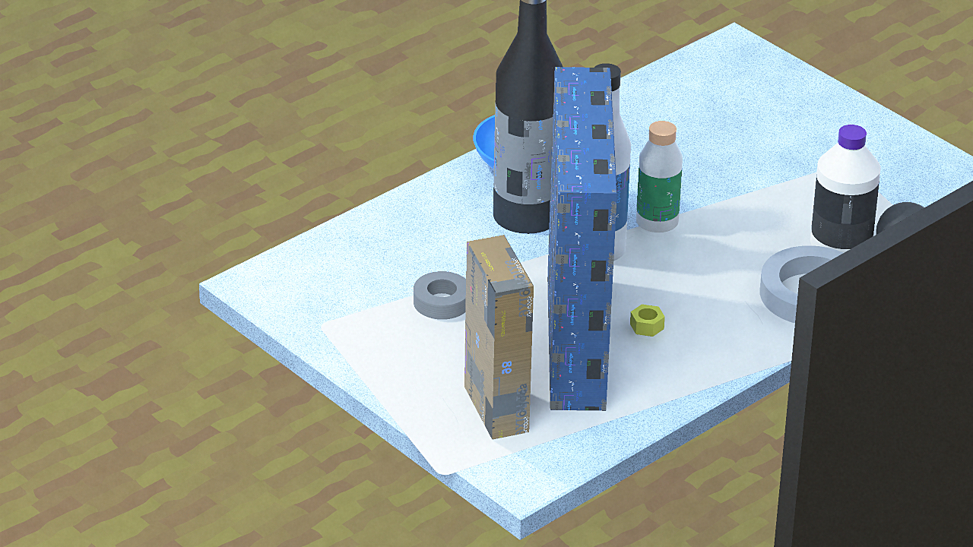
the point at <511, 365> further than 150 cm from cam
Format: JSON
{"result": true}

I'm wondering how far the box at <581, 238> is from the nut at <647, 320>. In centimetres, please. Format: JSON
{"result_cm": 25}

Depth reading at the box at <581, 238>, in centimetres? Format: JSON
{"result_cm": 309}

For this image, determine the depth of the bottle at <845, 192>. In centimetres, please. Format: JSON
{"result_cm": 339}

Please report the distance between the lens and the point at <829, 207>. In centimetres, please. Format: JSON
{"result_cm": 341}

